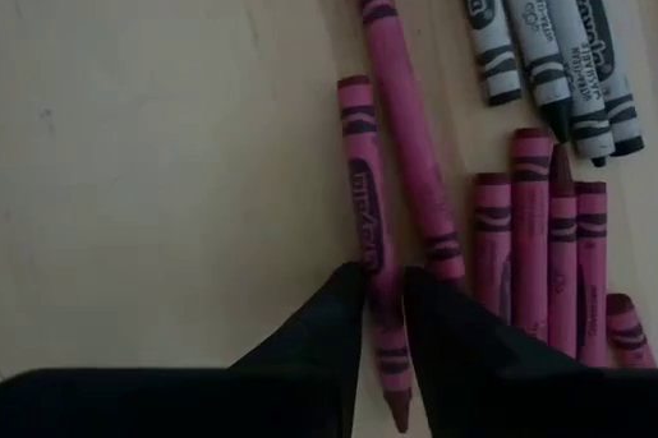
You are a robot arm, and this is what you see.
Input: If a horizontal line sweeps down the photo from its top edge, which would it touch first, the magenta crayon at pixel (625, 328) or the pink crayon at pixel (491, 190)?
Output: The pink crayon
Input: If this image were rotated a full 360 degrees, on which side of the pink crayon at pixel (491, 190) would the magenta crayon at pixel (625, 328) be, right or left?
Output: Right
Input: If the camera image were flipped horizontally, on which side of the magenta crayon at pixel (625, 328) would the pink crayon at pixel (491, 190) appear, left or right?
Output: Right
